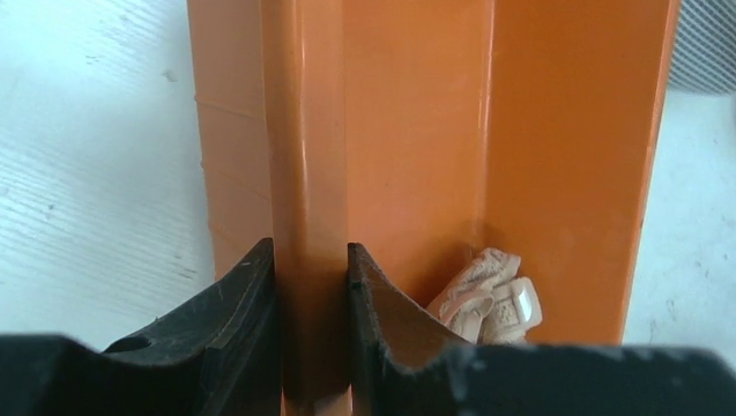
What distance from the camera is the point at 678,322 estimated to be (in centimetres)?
53.6

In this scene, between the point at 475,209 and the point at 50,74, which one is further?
the point at 475,209

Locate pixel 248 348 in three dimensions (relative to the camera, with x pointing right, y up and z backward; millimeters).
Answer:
(-17, -20, -71)

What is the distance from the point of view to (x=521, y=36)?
27.3 cm

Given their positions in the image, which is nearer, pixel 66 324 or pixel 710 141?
pixel 66 324

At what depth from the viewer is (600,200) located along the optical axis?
261mm

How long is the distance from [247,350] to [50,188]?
25.3cm

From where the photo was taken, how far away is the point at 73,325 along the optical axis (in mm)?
285

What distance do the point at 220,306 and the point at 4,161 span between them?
236mm

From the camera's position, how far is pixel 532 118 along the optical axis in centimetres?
27.9

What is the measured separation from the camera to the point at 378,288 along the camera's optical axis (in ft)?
0.337

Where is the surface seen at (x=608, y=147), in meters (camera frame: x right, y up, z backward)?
(0.118, 0.030, -0.253)

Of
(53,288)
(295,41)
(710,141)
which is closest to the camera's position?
(295,41)

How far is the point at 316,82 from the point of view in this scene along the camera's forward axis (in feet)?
0.343

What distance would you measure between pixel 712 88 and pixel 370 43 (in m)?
0.257

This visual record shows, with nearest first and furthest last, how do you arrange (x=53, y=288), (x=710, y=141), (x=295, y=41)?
(x=295, y=41) → (x=53, y=288) → (x=710, y=141)

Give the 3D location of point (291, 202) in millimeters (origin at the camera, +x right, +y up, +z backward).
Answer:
(-17, 1, -109)

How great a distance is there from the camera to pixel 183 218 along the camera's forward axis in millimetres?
299

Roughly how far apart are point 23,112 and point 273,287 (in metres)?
0.230

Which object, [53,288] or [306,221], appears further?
[53,288]

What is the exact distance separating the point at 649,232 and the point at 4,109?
0.518m

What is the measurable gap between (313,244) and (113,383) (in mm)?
82

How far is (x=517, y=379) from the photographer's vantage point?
0.033 meters
